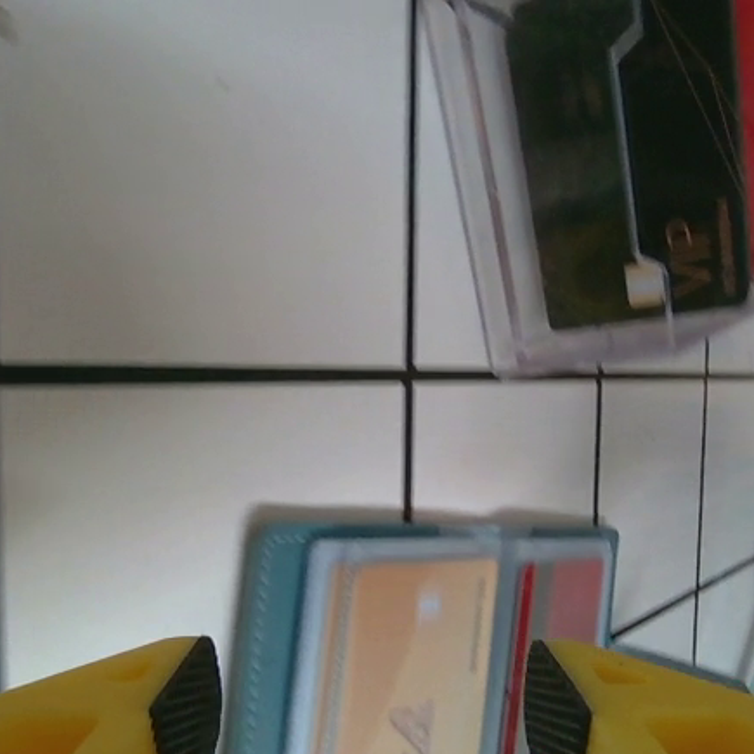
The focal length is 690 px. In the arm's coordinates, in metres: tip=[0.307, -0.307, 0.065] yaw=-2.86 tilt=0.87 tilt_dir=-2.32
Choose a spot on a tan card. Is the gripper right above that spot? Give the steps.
Tan card: at (406, 683)
Going straight down, the gripper lands at: (167, 585)
Offset right in the image ~ 0.056 m
Offset up in the image ~ -0.034 m
Image right, in the arm's axes = (cos(yaw), sin(yaw)) = (cos(-2.86), sin(-2.86)) = (-0.961, -0.278)
Image up, in the arm's axes = (-sin(yaw), cos(yaw)) = (0.278, -0.961)
Move = offset right * image right + offset up * image up = 0.056 * (-0.961, -0.278) + (-0.034) * (0.278, -0.961) = (-0.063, 0.017) m
New position = tip + move = (0.307, -0.307) + (-0.063, 0.017) = (0.244, -0.290) m
Distance to move = sqrt((-0.063)**2 + 0.017**2) = 0.065 m
Lined up (within 0.02 m)? 0.065 >= 0.02, so no
